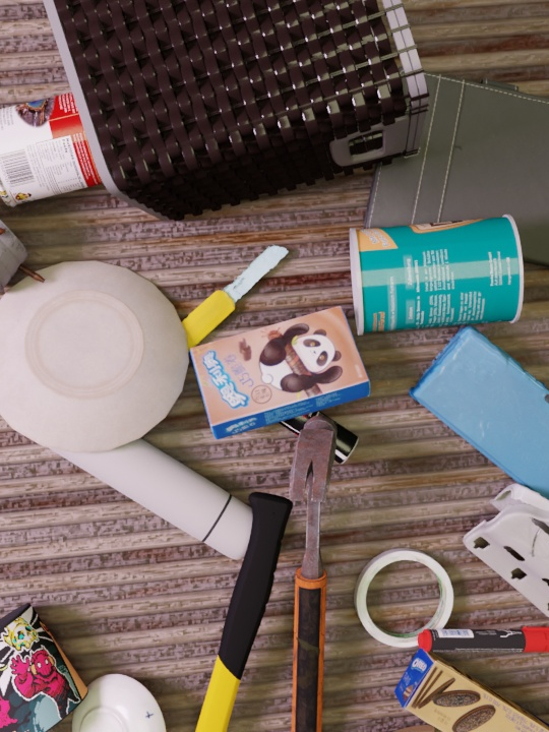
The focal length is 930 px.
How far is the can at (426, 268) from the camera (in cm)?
85.8
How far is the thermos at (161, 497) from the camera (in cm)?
87.1
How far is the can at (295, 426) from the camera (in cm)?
89.1
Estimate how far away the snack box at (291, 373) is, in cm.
87.1
